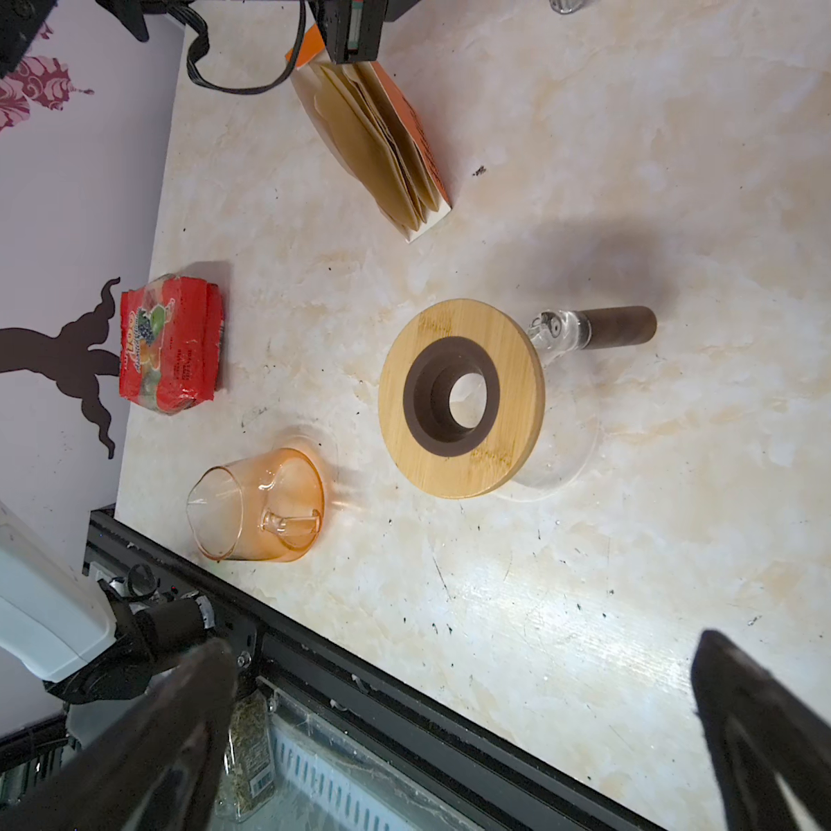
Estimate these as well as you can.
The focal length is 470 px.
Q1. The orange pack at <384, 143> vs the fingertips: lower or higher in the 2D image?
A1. Higher.

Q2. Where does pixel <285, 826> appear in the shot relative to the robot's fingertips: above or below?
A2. Below.

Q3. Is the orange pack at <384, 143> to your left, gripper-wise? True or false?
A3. True.

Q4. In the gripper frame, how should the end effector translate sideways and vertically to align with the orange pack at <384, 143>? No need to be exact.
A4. 6 cm to the left, 9 cm up.

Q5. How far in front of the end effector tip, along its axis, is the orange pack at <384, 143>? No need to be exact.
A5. 36 cm.

